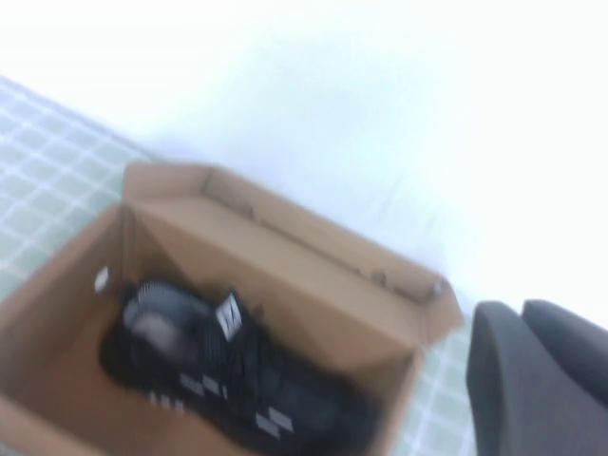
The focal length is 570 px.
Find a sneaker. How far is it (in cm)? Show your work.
Location: (201, 358)
Endpoints: (218, 427), (266, 330)
Span in the image = √((266 - 218)² + (427 - 330)²) = 108 px
Actual span ≈ 9.9 cm
Distance from the camera = focal length · actual span / span in the image = 570 · 9.9 / 108 = 52.2 cm
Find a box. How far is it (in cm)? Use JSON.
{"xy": [359, 309], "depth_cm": 55.2}
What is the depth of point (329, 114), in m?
0.628
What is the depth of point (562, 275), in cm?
62.8
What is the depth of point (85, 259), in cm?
52.0
